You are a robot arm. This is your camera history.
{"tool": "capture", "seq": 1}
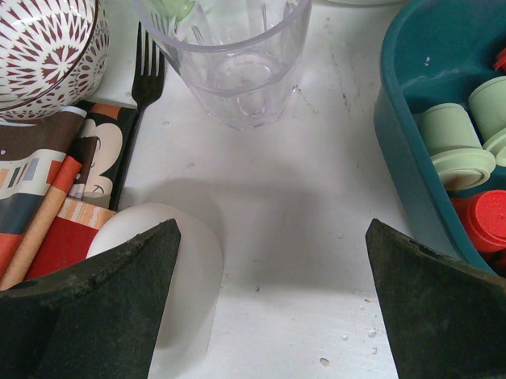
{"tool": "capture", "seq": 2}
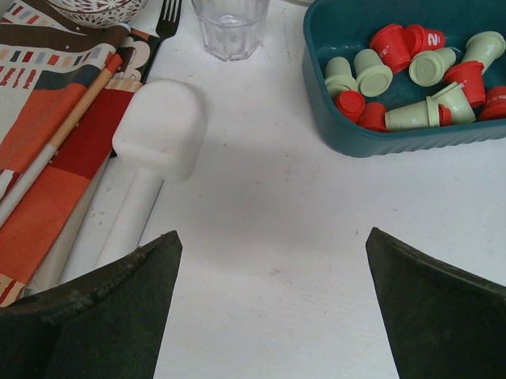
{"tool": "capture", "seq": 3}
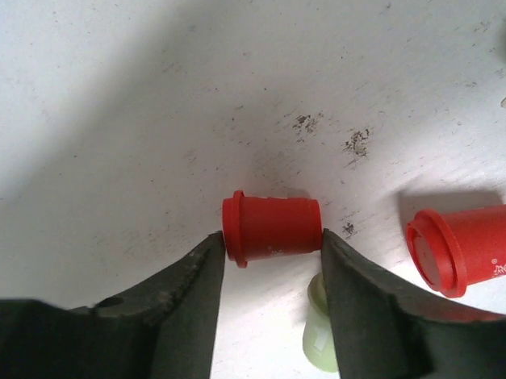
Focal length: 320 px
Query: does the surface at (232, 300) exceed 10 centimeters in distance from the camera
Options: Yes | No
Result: Yes
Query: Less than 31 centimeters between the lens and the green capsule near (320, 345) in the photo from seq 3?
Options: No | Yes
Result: Yes
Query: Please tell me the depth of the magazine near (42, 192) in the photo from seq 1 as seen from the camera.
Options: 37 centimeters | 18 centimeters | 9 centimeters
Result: 18 centimeters
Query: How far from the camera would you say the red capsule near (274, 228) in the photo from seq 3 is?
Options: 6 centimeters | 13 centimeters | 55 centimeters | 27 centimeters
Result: 13 centimeters
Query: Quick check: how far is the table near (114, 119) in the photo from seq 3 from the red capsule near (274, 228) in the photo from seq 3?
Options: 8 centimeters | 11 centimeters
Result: 11 centimeters
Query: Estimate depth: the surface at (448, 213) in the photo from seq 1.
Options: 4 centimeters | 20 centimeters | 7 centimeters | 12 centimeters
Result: 12 centimeters
